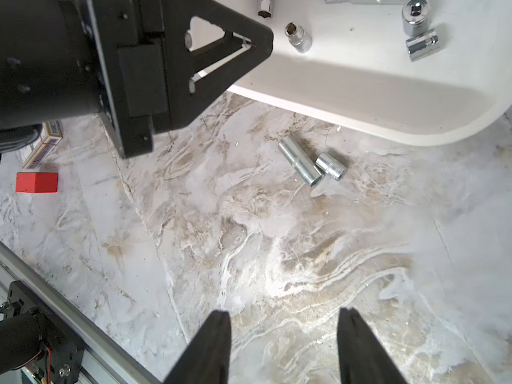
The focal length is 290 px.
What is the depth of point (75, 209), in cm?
42.2
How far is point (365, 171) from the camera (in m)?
0.243
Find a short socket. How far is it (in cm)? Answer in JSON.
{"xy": [418, 7], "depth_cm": 21.5}
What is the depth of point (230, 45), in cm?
17.5
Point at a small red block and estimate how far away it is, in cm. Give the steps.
Pixel: (32, 182)
Edges: (16, 182), (57, 182)
Size in the image = 57 − 16 = 41 px
Real size ≈ 5.9 cm
Distance from the camera = focal length × real size / size in the image = 290 × 5.9 / 41 = 41.7 cm
